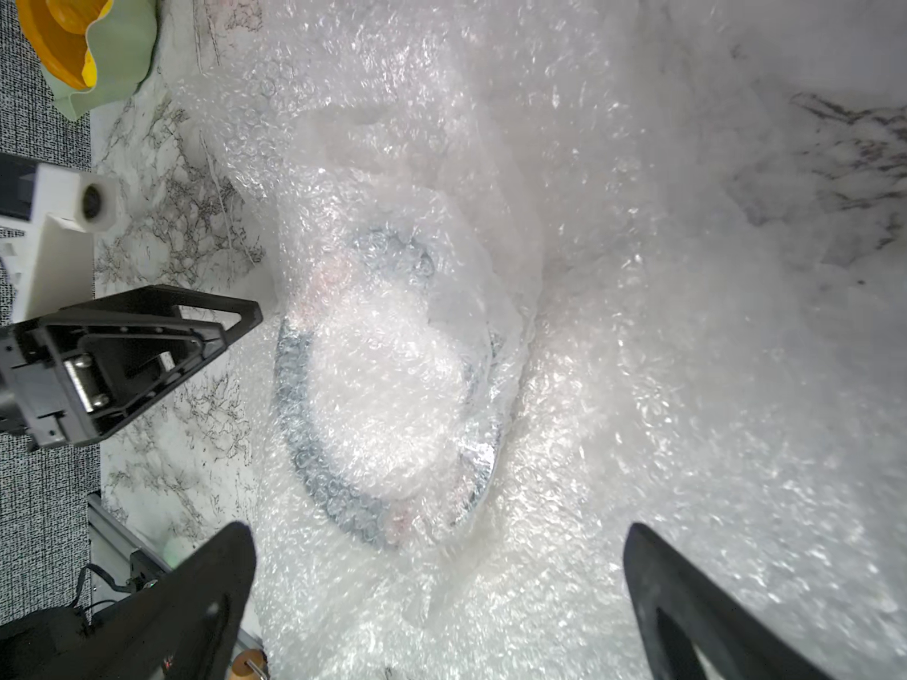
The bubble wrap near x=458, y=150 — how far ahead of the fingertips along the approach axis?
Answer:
About 18.2cm, forward only.
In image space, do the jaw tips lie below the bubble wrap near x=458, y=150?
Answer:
Yes.
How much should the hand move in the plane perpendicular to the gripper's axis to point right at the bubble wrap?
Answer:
0.9cm to the right and 7.6cm up to line up with the bubble wrap.
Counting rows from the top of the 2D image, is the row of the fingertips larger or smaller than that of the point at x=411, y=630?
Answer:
The row number is smaller for the fingertips.
